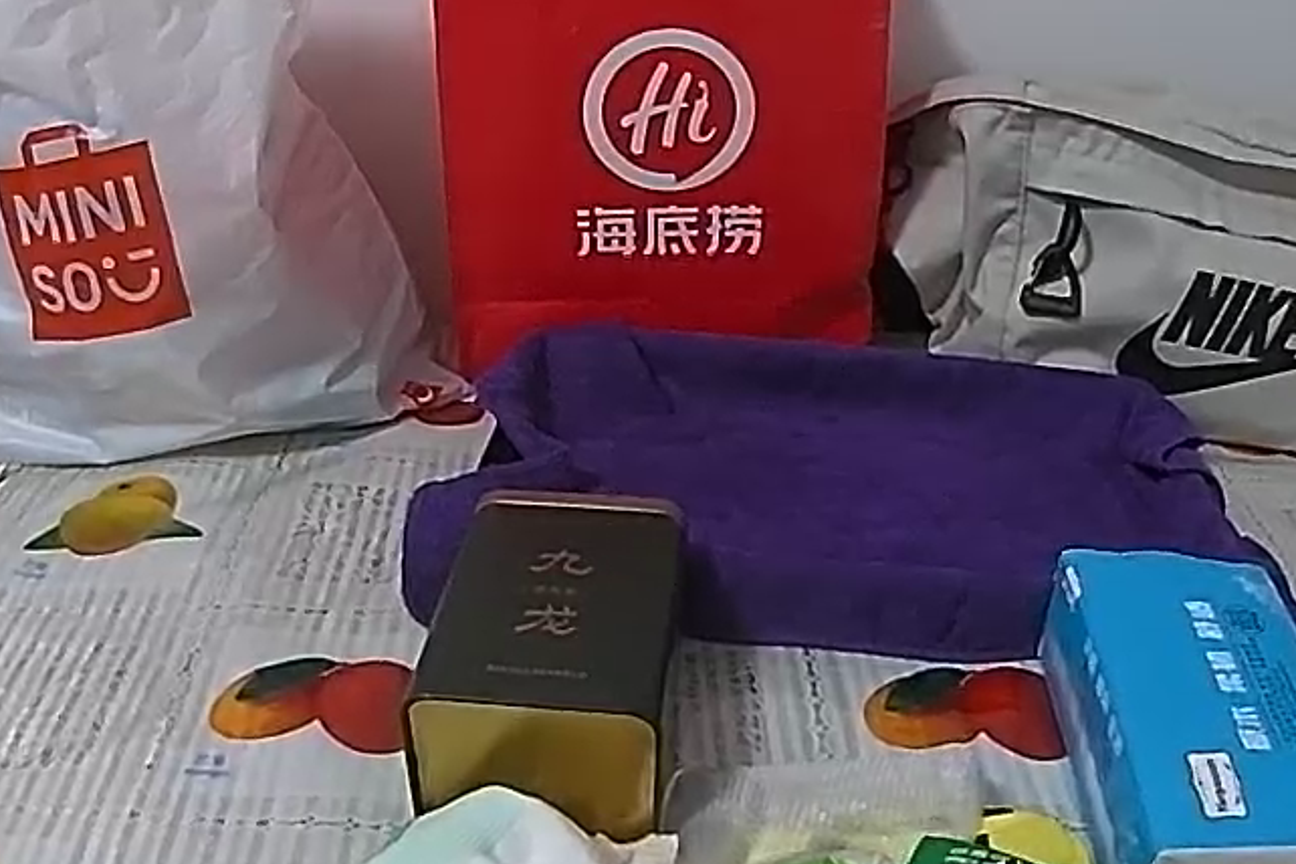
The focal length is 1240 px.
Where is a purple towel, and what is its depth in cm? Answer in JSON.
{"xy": [840, 495], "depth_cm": 58.3}
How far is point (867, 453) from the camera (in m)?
0.617
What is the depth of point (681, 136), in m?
0.595
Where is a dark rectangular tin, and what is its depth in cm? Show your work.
Location: (554, 665)
Opposite edges: (421, 650), (670, 675)
Size in pixels = √((670 − 421)² + (675 − 650)²) = 250 px
Physical size ≈ 7.9 cm
Distance = focal length × physical size ÷ size in pixels = 1240 × 7.9 ÷ 250 = 39.2 cm
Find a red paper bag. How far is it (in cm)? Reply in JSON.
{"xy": [661, 108], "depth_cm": 58.6}
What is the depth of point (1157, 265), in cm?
60.1
